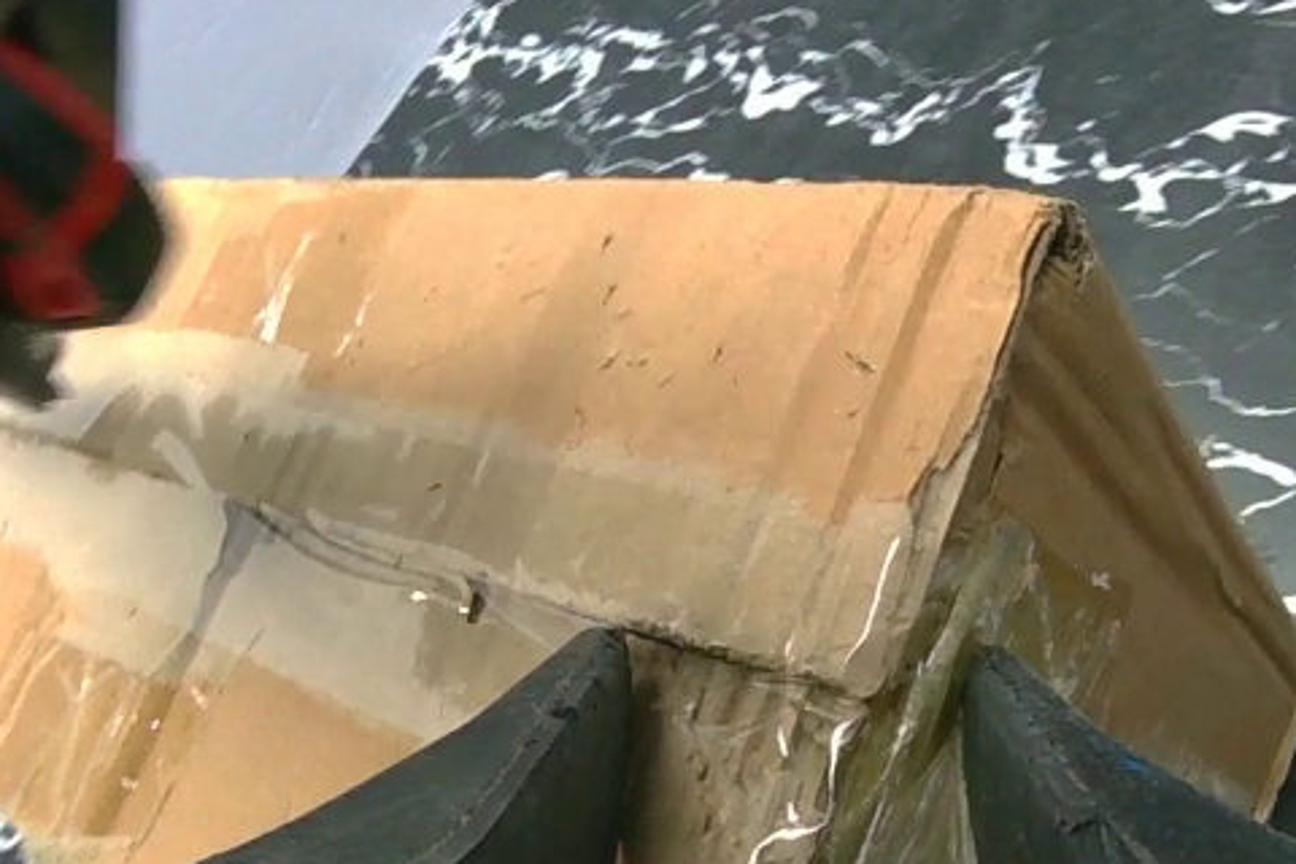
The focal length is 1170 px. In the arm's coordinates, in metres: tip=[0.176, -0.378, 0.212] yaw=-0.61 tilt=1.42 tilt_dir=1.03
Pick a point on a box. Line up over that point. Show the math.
Box: pixel (751, 419)
Where the gripper would land: (794, 670)
Gap right in the image ≈ 0.002 m
Gap up in the image ≈ 0.026 m
Image right, in the arm's axes = (cos(yaw), sin(yaw)) = (cos(-0.61), sin(-0.61)) = (0.820, -0.573)
Image up, in the arm's axes = (-sin(yaw), cos(yaw)) = (0.573, 0.820)
Move = gap right × image right + gap up × image up = 0.002 × (0.820, -0.573) + 0.026 × (0.573, 0.820) = (0.017, 0.020) m
Goal = tip + move = (0.176, -0.378) + (0.017, 0.020) = (0.193, -0.358) m
Length of the move = √(0.017² + 0.020²) = 0.026 m
Lined up before moving (within 0.02 m)? 0.026 ≥ 0.02, so no
